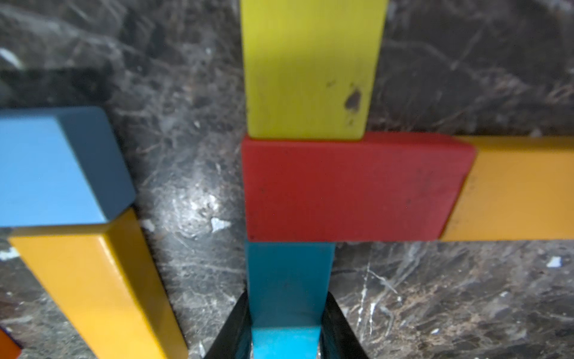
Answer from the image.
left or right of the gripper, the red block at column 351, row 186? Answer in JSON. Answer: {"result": "right"}
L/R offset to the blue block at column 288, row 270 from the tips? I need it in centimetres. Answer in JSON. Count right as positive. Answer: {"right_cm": 0.1}
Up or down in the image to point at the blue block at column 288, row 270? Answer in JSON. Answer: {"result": "up"}
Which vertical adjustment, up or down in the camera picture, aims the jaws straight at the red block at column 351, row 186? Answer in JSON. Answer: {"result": "up"}
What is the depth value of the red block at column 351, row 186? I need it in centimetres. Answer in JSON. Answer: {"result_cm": 5.6}
